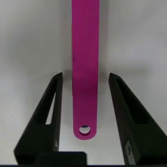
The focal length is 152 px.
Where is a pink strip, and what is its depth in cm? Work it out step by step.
Position in the image: (84, 70)
Edge pixels: (72, 70), (98, 70)
Span in the image = 98 − 72 = 26 px
Real span ≈ 2.0 cm
Distance from the camera = focal length × real span / span in the image = 152 × 2.0 / 26 = 11.7 cm
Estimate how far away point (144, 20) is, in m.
0.115
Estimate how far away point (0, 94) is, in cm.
12.4
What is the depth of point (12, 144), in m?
0.134
